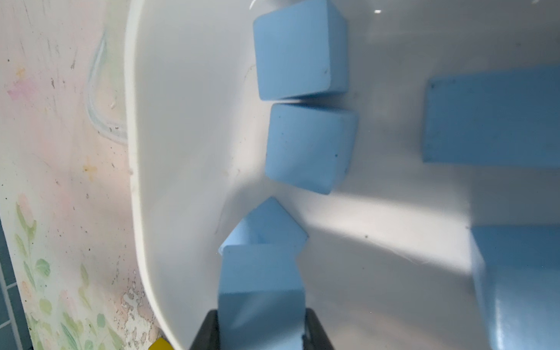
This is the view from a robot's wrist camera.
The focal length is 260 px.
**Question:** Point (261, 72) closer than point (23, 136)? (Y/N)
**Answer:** Y

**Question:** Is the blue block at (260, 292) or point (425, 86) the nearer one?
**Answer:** The blue block at (260, 292)

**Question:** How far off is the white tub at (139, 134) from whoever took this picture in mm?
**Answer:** 93 millimeters

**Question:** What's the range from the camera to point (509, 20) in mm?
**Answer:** 94 millimeters

